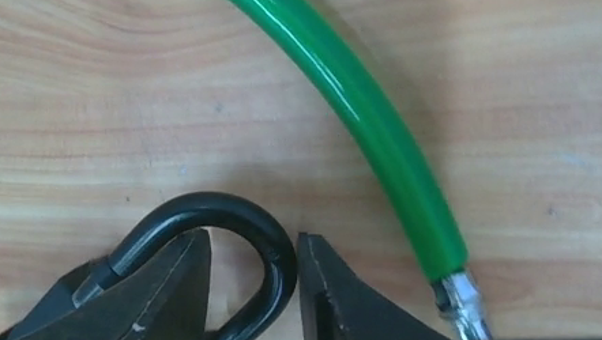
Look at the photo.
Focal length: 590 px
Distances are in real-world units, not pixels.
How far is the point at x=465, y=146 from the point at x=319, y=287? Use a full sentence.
The estimated distance from the point at x=319, y=287 to the point at x=465, y=146 is 53 mm.

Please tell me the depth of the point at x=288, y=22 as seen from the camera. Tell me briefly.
The point at x=288, y=22 sits 129 mm from the camera.

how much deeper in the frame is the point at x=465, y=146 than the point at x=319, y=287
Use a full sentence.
Relative to the camera, the point at x=465, y=146 is deeper than the point at x=319, y=287 by 30 mm.

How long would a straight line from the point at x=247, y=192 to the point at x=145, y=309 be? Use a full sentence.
The direct distance between the point at x=247, y=192 and the point at x=145, y=309 works out to 64 mm.

